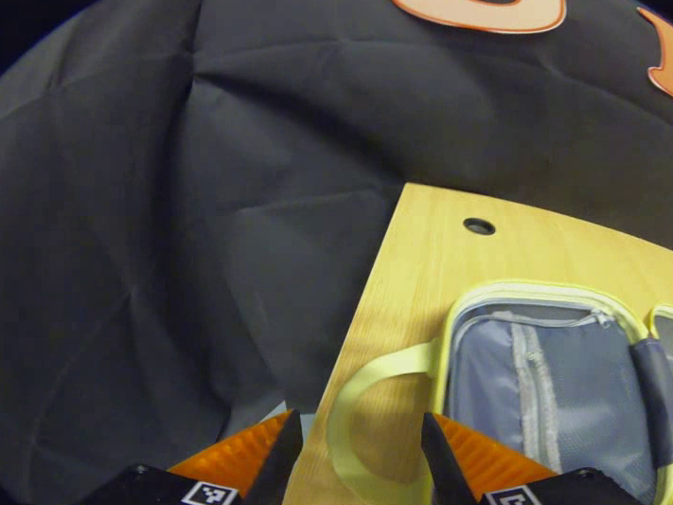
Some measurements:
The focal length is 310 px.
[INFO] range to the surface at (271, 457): 3.6 inches.
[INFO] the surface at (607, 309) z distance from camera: 9.0 inches.
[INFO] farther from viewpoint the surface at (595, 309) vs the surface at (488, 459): The surface at (595, 309).
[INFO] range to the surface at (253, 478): 2.9 inches.
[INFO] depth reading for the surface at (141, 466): 2.5 inches.
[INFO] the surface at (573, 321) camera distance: 9.2 inches.
